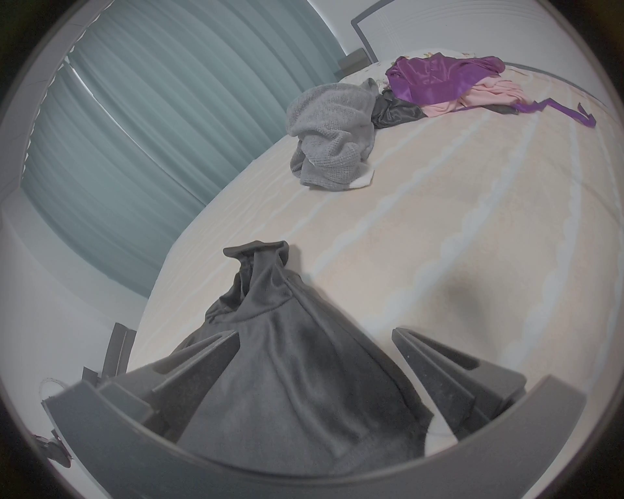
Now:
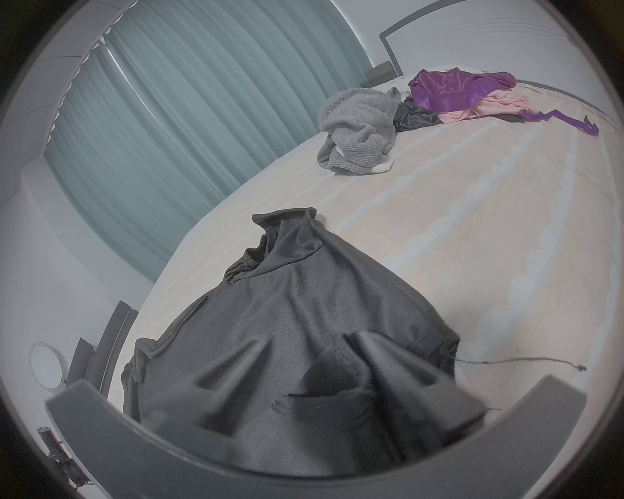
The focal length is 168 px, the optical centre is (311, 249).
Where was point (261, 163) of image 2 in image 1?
[239, 166]
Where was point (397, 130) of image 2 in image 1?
[376, 127]
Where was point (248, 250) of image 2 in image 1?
[221, 298]
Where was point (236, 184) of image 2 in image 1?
[215, 189]
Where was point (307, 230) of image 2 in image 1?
[280, 274]
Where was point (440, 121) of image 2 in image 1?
[423, 114]
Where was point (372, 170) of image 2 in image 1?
[350, 185]
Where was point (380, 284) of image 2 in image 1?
[355, 358]
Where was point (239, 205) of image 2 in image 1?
[218, 219]
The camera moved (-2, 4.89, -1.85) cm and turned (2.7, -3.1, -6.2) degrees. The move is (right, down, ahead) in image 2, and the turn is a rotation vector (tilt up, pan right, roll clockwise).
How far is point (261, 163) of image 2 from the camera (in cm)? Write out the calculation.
Match in image 1: (239, 166)
Lens distortion: too large to triangulate
Estimated depth ≈ 127.6 cm
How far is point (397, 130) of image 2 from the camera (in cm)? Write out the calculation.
Match in image 1: (376, 127)
Lens distortion: too large to triangulate
Estimated depth ≈ 29.2 cm
